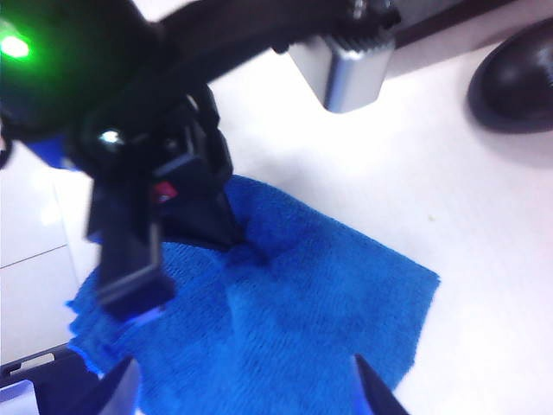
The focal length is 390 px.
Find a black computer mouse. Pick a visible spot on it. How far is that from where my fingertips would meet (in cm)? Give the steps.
Where the fingertips would meet: at (244, 359), depth ≈ 9.6 cm
Black computer mouse: at (518, 79), depth ≈ 21.0 cm
Ahead = object depth - fingertip depth = 21.0 - 9.6 = 11.4 cm
Right of the fingertips ≈ 13.5 cm
Down from the fingertips ≈ -10.5 cm
Straight-line distance = sqrt(ahead^2 + right^2 + down^2) = sqrt(11.4^2 + 13.5^2 + (-10.5)^2) = 20.6 cm
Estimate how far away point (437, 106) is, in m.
0.240
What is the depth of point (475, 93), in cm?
22.8
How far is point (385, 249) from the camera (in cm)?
20.2
